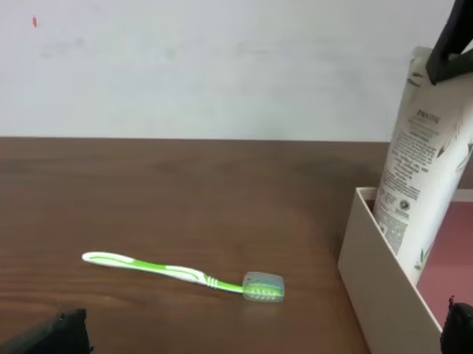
Input: Can you tell me how I should move the hand, sideways, vertically and forward or back, to get to the white tube at (445, 109)?
A: right: 12 cm, then up: 2 cm, then forward: 16 cm
B: left: 12 cm, then up: 2 cm, then forward: 16 cm
Output: A
